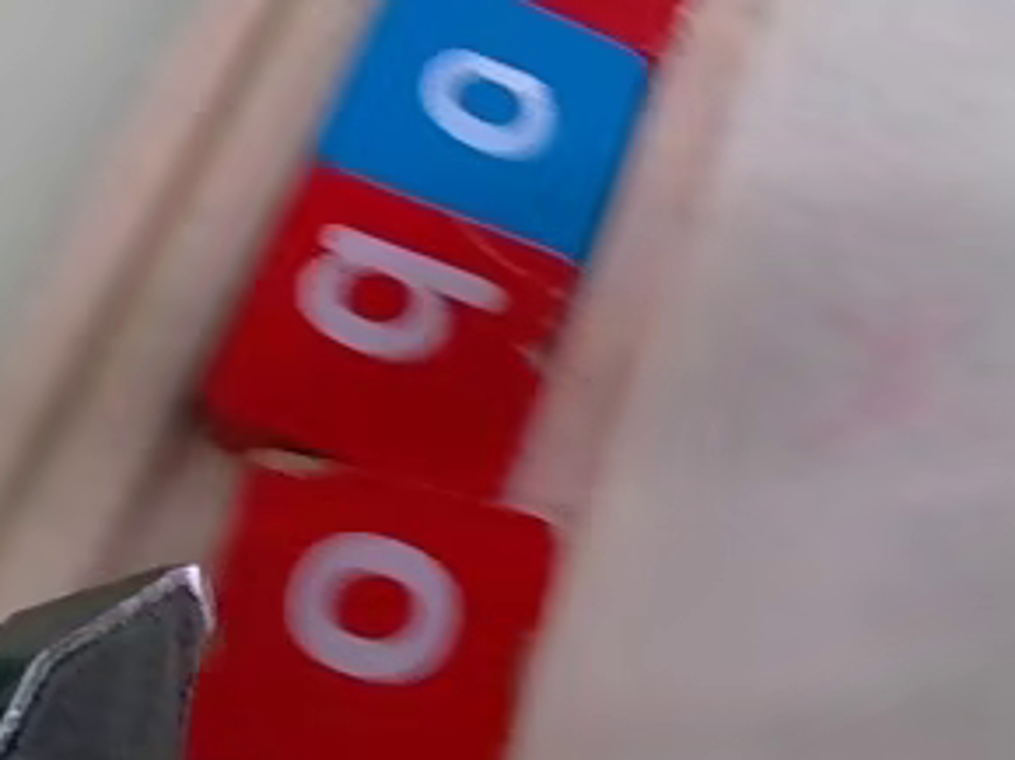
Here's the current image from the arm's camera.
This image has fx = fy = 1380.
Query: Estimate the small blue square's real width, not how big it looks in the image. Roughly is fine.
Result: Around 3 centimeters.
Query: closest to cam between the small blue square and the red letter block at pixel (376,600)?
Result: The red letter block.
